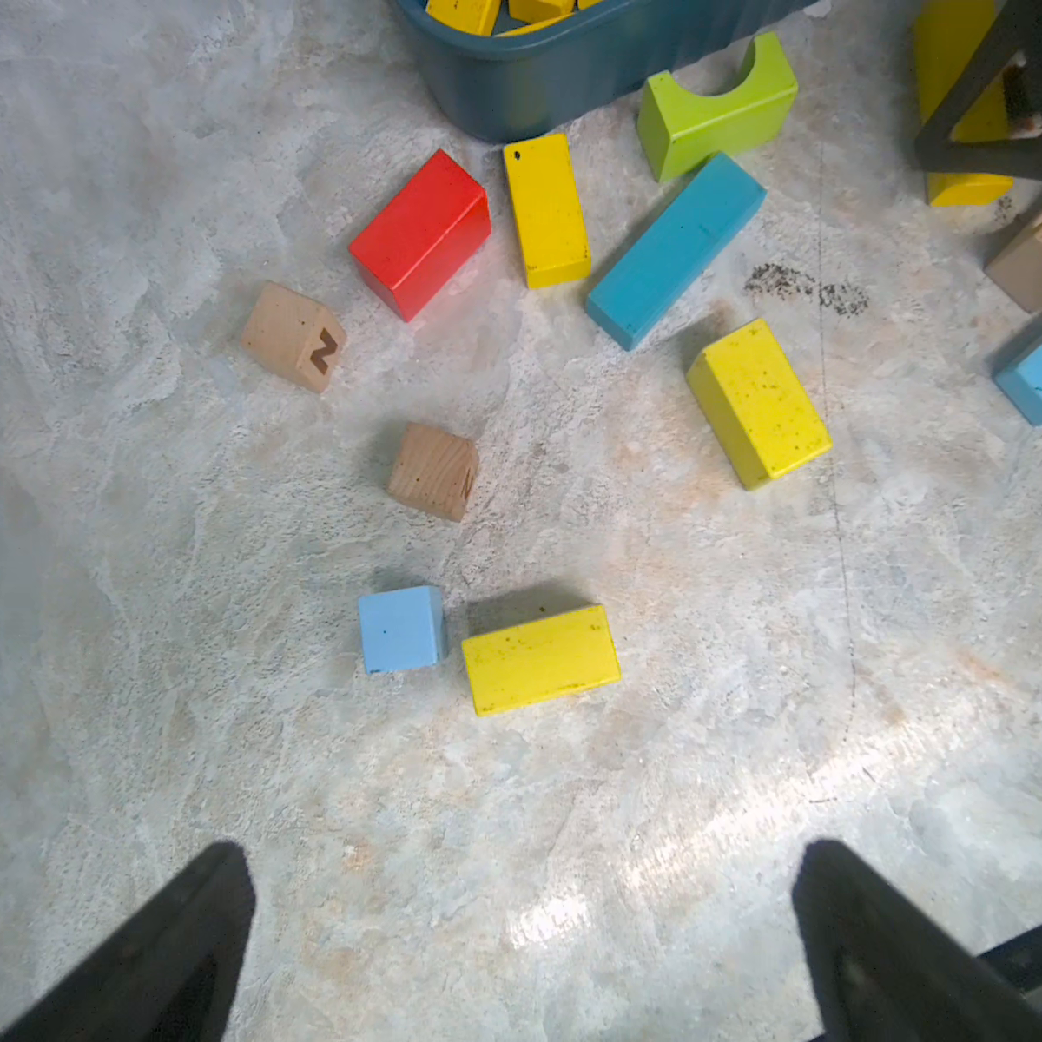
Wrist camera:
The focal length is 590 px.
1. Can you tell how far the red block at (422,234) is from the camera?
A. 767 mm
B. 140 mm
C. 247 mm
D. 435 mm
C
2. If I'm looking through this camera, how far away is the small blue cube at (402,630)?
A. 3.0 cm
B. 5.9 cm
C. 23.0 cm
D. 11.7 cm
C
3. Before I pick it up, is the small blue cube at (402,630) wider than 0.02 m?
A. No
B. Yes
B
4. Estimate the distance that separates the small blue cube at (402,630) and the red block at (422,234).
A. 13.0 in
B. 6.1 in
B
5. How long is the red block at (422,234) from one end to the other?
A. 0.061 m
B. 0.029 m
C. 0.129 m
A
